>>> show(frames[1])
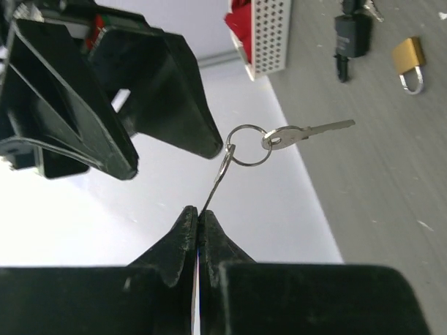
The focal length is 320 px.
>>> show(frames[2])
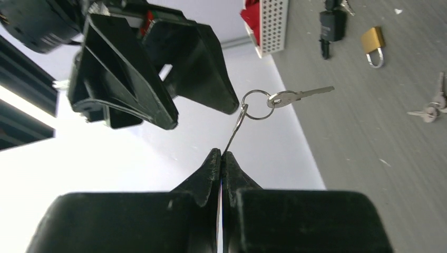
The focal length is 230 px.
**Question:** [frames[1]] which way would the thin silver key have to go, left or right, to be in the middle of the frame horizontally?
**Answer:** Left.

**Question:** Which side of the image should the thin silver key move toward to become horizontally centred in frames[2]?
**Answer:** Left.

